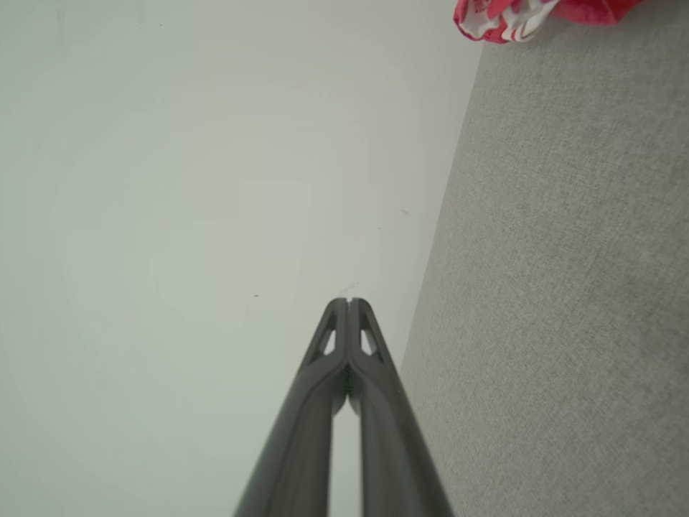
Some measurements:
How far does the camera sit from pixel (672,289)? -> The depth is 12.7 cm.
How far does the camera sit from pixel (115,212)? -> The depth is 44.9 cm.
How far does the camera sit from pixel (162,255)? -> The depth is 44.8 cm.
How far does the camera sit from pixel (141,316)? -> The depth is 45.8 cm.
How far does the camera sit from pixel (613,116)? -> The depth is 16.3 cm.
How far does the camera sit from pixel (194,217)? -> The depth is 45.0 cm.
